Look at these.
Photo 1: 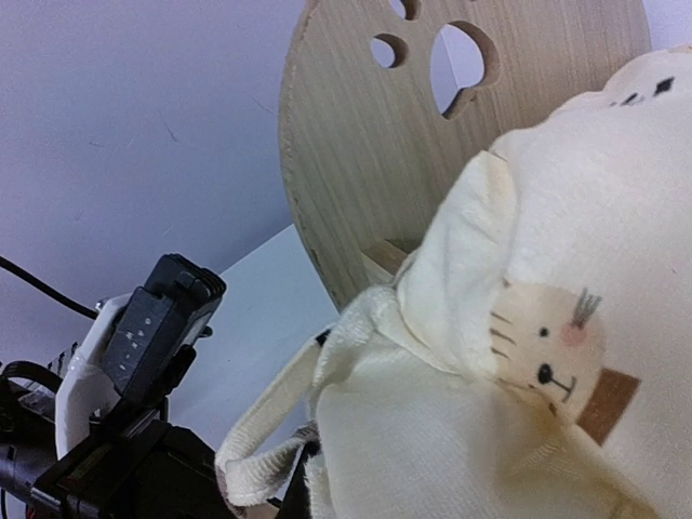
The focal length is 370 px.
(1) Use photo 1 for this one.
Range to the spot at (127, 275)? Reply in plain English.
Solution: The depth at the spot at (127, 275) is 16.8 inches.
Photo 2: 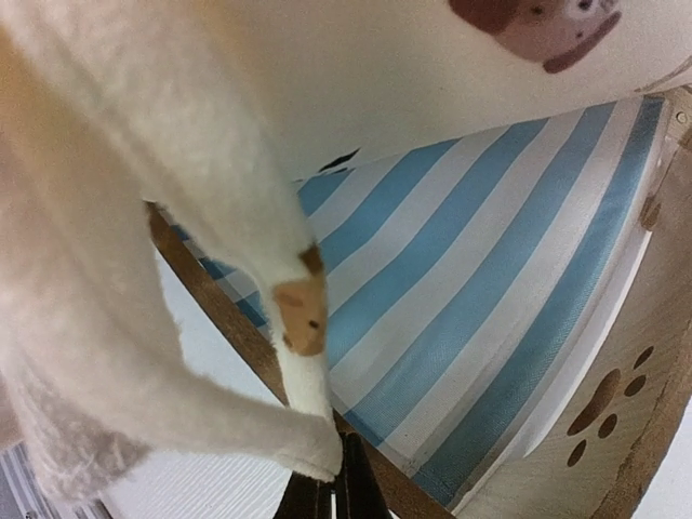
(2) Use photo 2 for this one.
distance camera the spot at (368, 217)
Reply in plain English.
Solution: Relative to the camera, the spot at (368, 217) sits at a depth of 8.7 inches.
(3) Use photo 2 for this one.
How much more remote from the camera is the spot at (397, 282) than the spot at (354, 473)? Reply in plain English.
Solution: With the spot at (354, 473) set to zero depth, the spot at (397, 282) sits at 4.8 inches.
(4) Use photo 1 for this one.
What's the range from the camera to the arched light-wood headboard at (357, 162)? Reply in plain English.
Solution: From the lens, the arched light-wood headboard at (357, 162) is about 5.9 inches away.
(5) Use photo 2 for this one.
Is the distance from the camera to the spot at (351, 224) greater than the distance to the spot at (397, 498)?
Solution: yep
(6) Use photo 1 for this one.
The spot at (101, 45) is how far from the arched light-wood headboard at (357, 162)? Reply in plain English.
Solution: A straight line from the arched light-wood headboard at (357, 162) to the spot at (101, 45) would be 15.6 inches long.
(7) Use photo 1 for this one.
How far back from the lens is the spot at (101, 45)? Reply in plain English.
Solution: The spot at (101, 45) has a depth from the camera of 12.7 inches.
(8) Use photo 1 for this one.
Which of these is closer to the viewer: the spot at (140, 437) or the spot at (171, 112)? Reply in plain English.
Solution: Comparing how far the spot at (140, 437) and the spot at (171, 112) are from the camera, the nearer is the spot at (140, 437).
